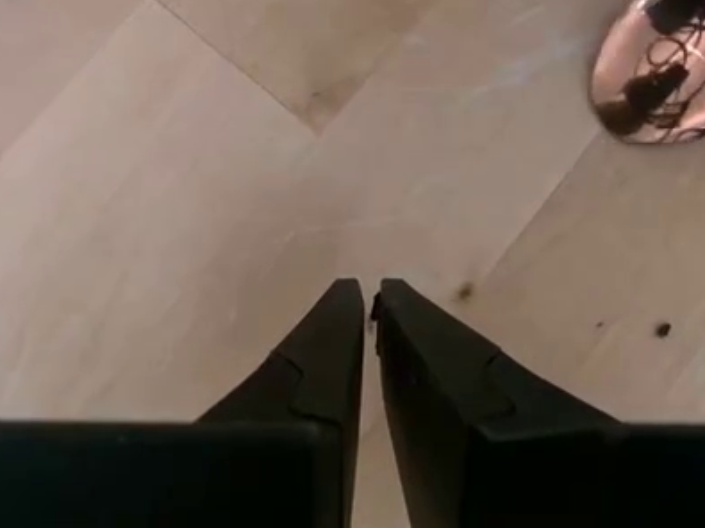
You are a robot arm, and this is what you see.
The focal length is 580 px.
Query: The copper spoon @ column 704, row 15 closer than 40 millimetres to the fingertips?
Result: No.
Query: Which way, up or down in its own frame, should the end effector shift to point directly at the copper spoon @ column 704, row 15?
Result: Up.
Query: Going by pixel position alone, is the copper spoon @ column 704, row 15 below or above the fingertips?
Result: Above.
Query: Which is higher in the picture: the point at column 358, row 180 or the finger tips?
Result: The point at column 358, row 180.
